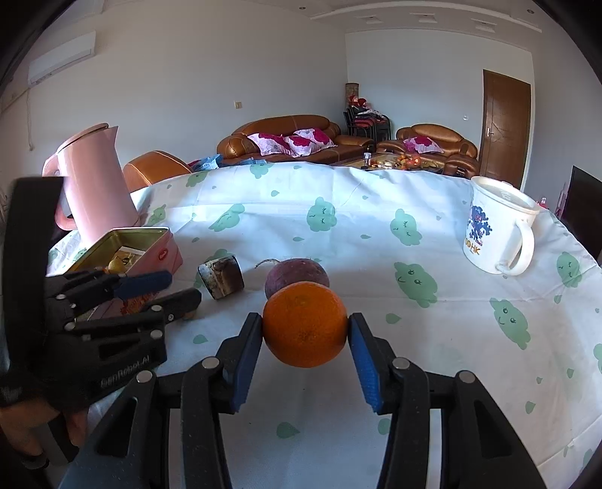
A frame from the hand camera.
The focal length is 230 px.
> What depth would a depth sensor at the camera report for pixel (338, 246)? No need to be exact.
11 inches
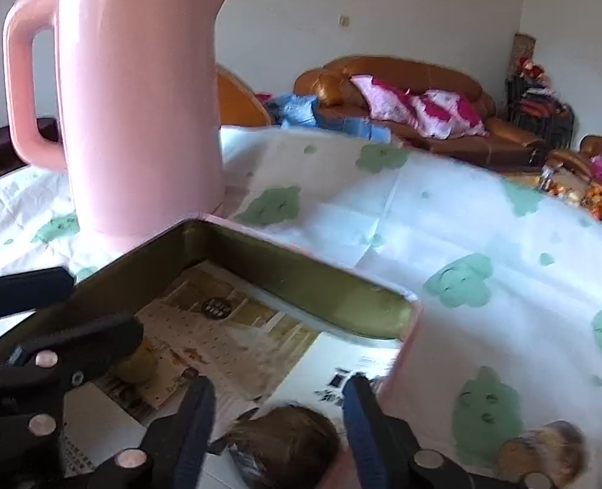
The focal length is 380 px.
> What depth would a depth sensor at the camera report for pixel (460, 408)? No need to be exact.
7 inches
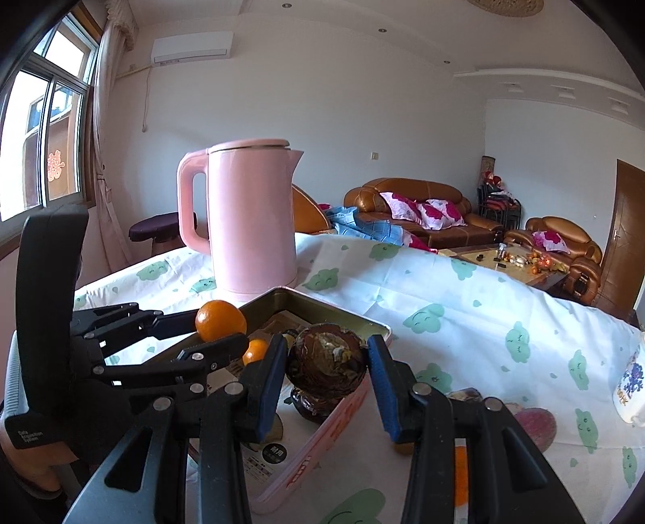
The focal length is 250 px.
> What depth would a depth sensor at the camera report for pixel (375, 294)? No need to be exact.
14 inches
